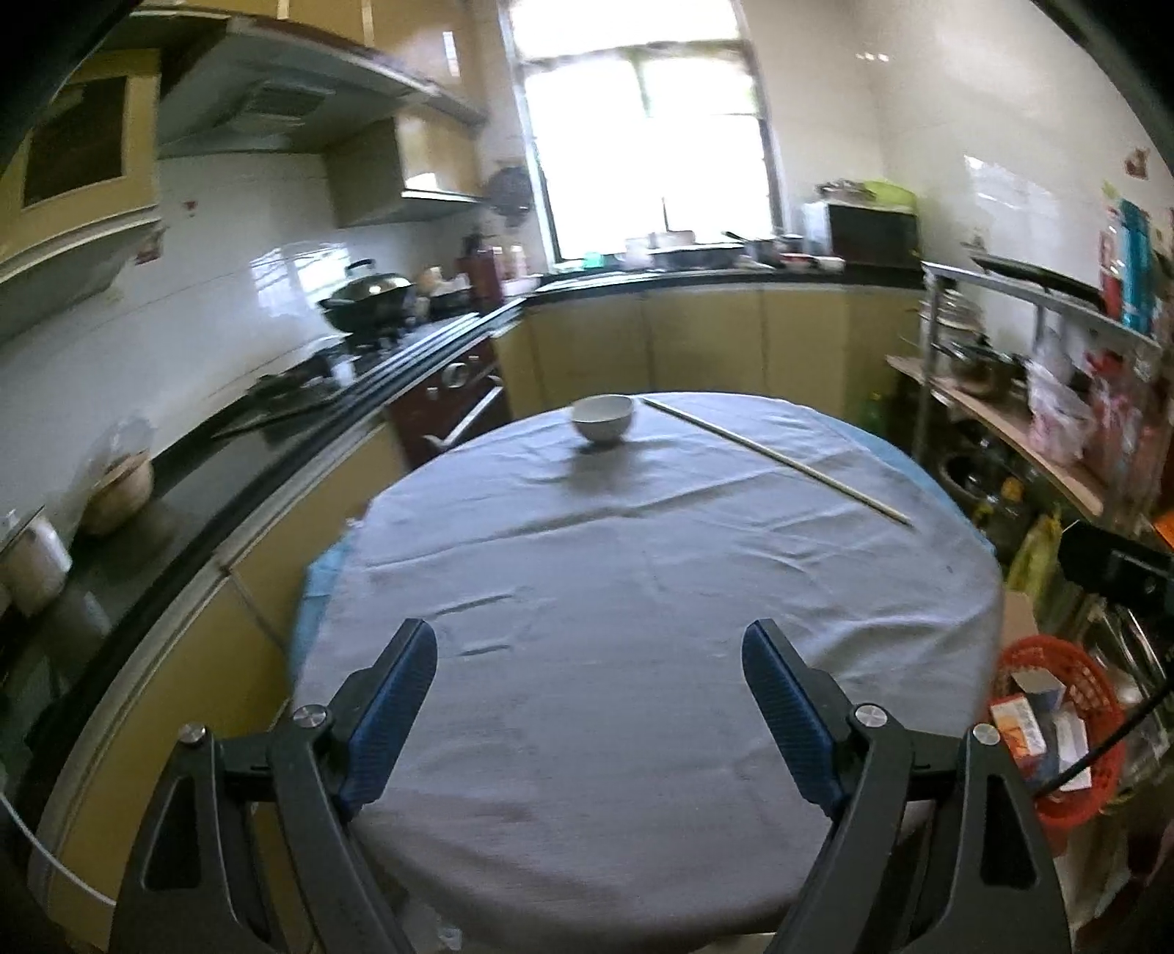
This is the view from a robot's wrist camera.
Measured across, the white bowl comes to 102 mm.
Depth-wise, of the white bowl and the long thin stick, the nearer is the long thin stick.
